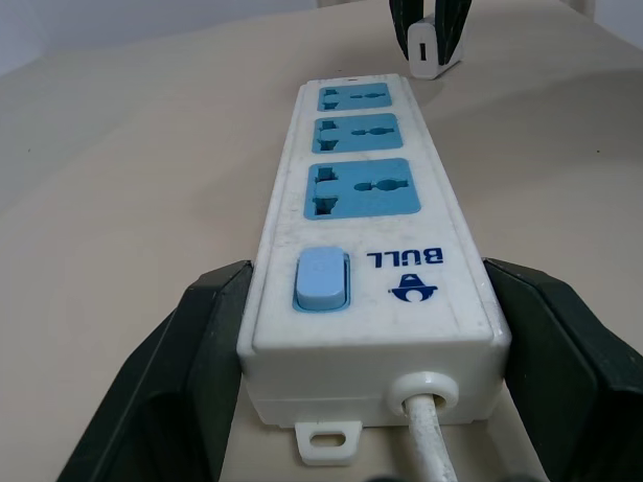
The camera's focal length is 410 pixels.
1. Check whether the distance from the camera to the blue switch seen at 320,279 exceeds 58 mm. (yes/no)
yes
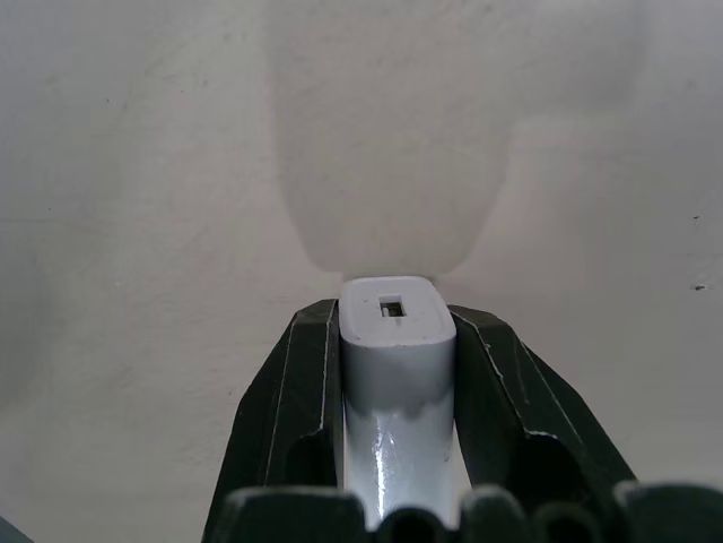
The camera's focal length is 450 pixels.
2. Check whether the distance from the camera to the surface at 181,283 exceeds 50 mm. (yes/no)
yes
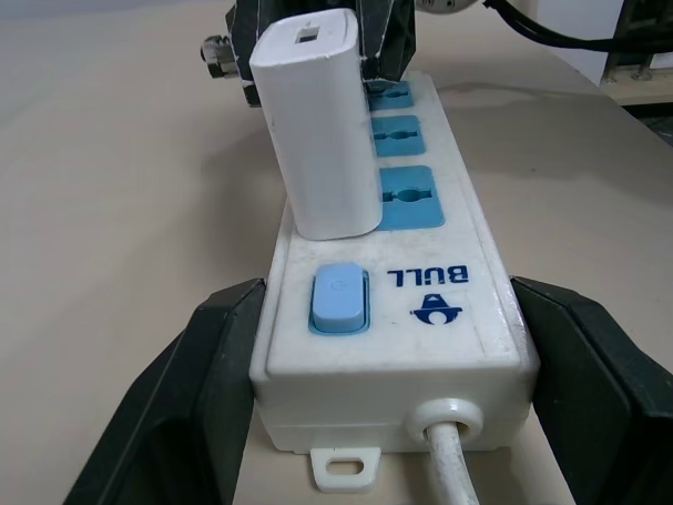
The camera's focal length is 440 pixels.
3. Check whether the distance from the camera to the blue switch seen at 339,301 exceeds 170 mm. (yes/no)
no
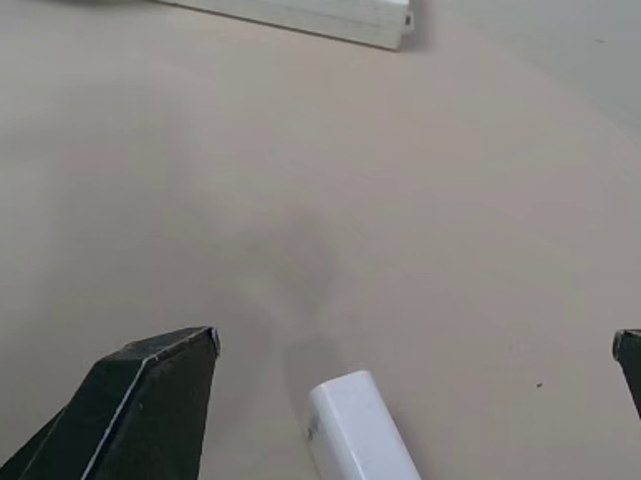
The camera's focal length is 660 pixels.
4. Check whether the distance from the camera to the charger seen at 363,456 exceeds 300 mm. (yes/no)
no
